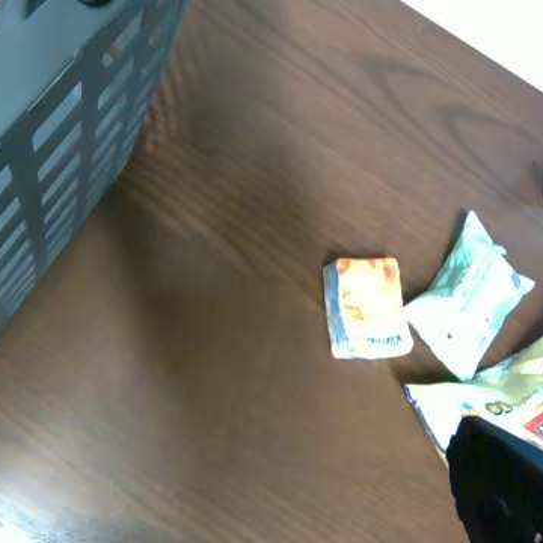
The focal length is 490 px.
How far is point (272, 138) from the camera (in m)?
0.419
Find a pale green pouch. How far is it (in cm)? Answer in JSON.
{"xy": [459, 311], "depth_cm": 37.2}
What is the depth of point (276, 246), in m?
0.391
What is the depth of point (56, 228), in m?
0.258
